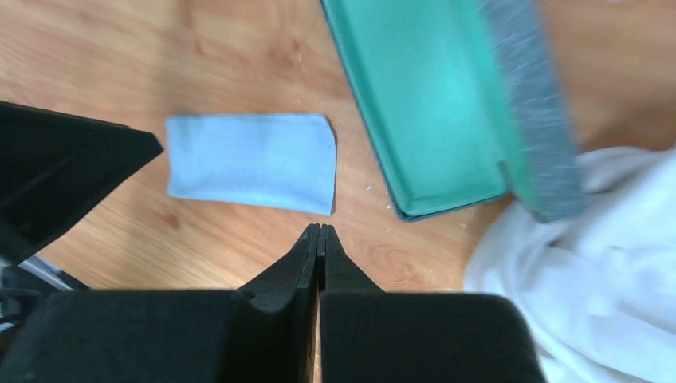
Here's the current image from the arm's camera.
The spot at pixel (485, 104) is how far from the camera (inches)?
7.8
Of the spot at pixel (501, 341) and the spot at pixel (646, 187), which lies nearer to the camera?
spot at pixel (501, 341)
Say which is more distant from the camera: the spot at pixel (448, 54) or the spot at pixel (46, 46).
spot at pixel (46, 46)
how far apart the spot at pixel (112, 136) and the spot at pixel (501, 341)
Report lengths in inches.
7.8
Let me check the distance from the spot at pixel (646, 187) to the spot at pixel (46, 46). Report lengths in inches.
17.1
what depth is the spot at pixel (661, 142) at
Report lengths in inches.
7.0
